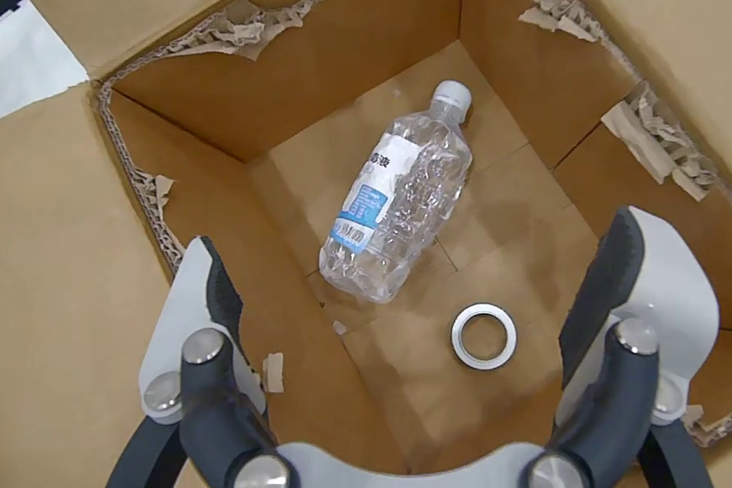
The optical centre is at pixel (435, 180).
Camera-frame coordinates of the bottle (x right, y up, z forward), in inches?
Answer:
-0.6, 0.1, 11.6
